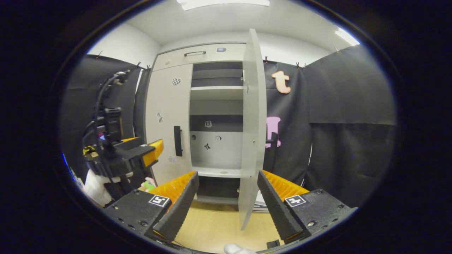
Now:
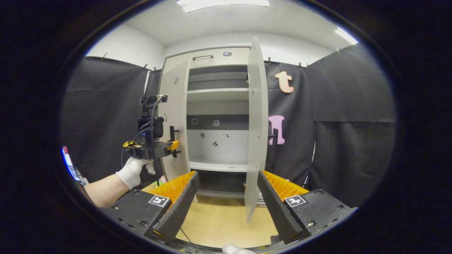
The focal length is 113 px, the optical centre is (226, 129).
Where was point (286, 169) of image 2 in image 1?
[282, 172]
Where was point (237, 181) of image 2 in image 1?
[230, 187]
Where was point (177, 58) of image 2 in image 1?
[168, 55]
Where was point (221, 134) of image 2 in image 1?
[213, 136]
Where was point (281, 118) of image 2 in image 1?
[278, 119]
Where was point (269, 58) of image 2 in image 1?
[266, 57]
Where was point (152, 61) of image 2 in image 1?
[145, 59]
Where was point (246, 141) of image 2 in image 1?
[239, 144]
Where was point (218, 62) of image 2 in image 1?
[211, 59]
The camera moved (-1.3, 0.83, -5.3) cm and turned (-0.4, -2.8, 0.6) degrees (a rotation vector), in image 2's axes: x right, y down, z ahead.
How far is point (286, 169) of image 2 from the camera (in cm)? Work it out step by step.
Match in image 1: (282, 172)
Lens distortion: too large to triangulate
Depth ≈ 102.2 cm
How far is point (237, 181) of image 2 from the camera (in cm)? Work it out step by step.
Match in image 1: (230, 187)
Lens distortion: too large to triangulate
Depth ≈ 77.9 cm
